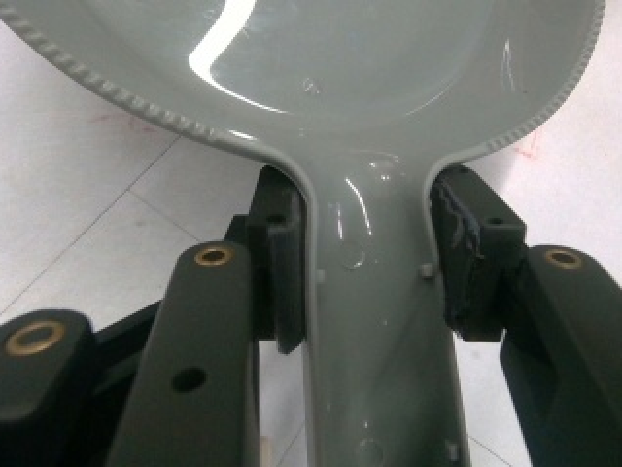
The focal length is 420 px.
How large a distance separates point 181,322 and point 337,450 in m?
0.04

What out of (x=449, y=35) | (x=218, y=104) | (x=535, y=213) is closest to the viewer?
(x=218, y=104)

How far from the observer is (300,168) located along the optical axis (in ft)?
0.30

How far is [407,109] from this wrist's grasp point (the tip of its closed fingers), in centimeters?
3.8

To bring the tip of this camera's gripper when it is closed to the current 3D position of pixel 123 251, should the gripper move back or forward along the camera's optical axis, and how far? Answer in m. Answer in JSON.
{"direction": "forward", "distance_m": 0.033}

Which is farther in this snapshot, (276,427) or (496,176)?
(496,176)

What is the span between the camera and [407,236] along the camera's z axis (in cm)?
9.2

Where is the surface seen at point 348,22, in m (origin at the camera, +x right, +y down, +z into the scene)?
(0.011, -0.063, 0.124)

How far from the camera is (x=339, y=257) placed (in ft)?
0.30

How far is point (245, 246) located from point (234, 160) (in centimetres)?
7.8

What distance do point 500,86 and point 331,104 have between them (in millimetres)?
48

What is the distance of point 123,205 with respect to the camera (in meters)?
0.14

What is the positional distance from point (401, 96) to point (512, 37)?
4.0 centimetres

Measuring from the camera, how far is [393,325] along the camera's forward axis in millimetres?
85

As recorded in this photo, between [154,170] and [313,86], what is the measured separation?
6.6cm

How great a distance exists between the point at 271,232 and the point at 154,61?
0.06m

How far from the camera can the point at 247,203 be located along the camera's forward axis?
152 mm

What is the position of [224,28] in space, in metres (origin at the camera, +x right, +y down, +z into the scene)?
(-0.023, -0.054, 0.113)

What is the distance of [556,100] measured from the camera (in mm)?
108

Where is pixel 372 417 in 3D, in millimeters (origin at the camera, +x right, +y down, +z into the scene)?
(12, 35, 79)

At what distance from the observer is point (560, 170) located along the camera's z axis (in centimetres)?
18.1

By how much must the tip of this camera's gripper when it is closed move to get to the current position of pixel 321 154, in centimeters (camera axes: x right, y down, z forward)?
(-0.9, -1.4, -0.6)

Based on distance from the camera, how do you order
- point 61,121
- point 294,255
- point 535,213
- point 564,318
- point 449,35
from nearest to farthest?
point 564,318 → point 294,255 → point 449,35 → point 61,121 → point 535,213

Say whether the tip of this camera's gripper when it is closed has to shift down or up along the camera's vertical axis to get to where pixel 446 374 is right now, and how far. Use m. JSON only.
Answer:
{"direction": "down", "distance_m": 0.032}

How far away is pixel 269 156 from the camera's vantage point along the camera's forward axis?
0.09m

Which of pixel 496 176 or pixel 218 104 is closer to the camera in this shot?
pixel 218 104

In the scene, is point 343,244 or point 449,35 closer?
point 343,244
